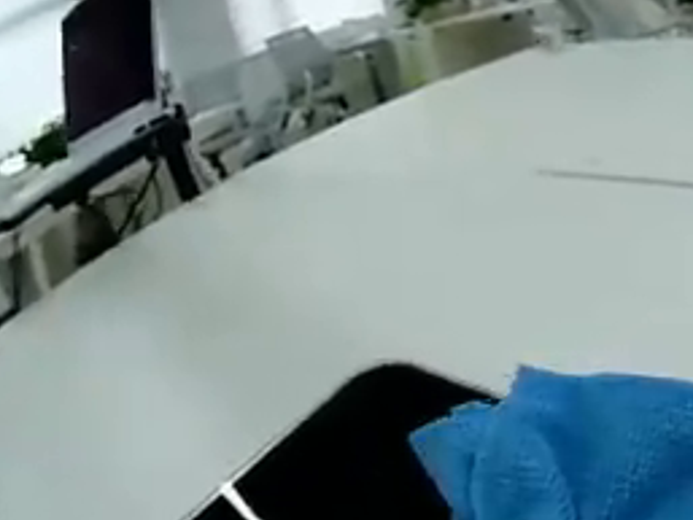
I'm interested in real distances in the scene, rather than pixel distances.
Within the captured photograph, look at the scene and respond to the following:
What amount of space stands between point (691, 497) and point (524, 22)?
4.089 metres

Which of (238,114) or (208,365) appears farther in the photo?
(238,114)

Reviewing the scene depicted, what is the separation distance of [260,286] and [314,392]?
0.141 meters

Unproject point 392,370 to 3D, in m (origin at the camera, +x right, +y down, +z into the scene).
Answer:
(0.018, 0.043, 0.220)

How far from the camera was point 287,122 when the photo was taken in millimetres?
4004

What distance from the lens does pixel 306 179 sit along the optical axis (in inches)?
23.09

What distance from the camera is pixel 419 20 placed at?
3.777 m

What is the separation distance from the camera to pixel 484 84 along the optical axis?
2.510 ft

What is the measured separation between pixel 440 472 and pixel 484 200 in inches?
9.97

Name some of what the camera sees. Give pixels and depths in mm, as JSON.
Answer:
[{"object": "cloth", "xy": [640, 494], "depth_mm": 99}]

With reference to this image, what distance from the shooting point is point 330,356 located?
256 mm

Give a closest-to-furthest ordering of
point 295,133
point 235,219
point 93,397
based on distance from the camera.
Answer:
1. point 93,397
2. point 235,219
3. point 295,133

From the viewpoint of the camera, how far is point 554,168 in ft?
1.212

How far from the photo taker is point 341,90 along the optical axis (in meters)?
3.979

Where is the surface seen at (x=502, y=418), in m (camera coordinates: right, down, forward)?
(0.037, 0.039, 0.130)

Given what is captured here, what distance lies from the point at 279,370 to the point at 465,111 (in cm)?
46.8

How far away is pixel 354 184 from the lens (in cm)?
49.8

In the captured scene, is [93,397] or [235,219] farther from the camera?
[235,219]
